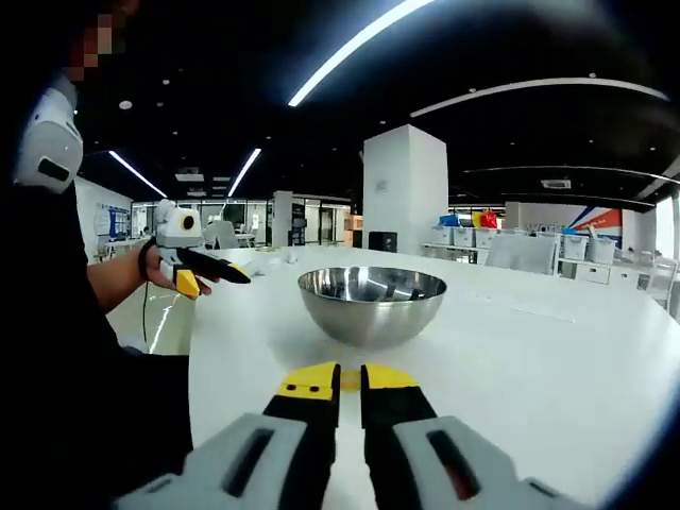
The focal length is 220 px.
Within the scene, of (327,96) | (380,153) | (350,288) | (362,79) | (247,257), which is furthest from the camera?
(380,153)

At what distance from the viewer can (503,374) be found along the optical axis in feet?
0.63

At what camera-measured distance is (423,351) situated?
0.27m

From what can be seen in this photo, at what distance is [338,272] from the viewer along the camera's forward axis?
369 mm

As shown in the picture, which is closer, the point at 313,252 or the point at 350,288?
the point at 350,288

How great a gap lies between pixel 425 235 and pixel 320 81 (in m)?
2.56

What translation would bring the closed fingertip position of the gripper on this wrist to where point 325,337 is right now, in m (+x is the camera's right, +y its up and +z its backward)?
(-0.049, -0.066, -0.189)

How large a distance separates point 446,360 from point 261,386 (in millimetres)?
219

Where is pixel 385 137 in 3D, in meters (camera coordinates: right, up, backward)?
(0.557, 1.945, -3.293)

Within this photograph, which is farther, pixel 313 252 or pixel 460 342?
pixel 313 252

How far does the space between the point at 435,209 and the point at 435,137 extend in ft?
4.32

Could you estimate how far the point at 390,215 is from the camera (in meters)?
3.32

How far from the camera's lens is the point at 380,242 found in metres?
3.16

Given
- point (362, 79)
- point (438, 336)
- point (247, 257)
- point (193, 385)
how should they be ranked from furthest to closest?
point (362, 79)
point (247, 257)
point (438, 336)
point (193, 385)

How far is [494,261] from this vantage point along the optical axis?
1229mm

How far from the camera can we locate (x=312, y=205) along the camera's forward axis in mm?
5764

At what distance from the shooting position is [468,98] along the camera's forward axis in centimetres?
215.9

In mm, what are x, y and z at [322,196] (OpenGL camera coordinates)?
(-750, 1562, -5673)

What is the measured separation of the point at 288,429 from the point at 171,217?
362mm

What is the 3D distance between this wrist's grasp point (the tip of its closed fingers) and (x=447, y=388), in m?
0.14

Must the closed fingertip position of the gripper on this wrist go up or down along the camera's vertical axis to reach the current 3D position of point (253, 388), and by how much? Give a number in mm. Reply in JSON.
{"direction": "down", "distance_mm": 81}

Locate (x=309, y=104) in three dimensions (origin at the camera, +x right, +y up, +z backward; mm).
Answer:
(-620, 2257, -2752)

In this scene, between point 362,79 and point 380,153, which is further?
point 380,153

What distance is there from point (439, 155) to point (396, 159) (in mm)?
884

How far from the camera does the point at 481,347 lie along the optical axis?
26.0 centimetres

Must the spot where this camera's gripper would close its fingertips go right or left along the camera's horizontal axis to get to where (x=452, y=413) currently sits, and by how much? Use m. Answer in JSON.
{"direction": "right", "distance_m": 0.080}

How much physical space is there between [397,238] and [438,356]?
304.6 cm
